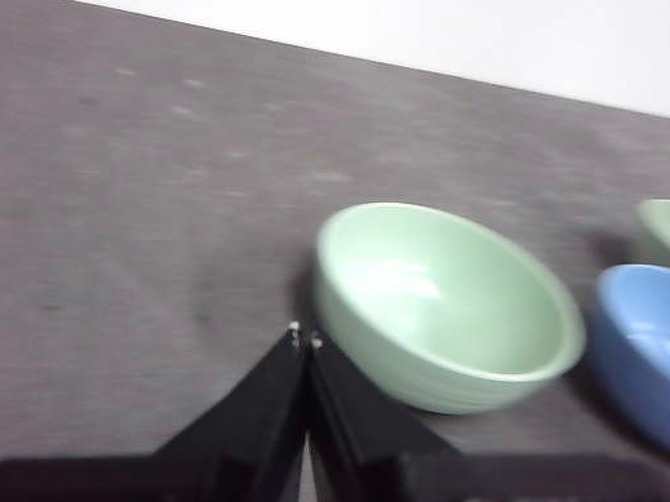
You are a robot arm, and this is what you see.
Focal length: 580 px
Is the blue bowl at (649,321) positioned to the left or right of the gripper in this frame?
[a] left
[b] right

b

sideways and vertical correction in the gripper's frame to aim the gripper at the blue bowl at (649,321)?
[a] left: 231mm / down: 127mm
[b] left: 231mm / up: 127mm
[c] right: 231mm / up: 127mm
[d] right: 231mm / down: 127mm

d

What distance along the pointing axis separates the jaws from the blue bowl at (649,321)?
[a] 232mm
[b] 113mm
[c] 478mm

a

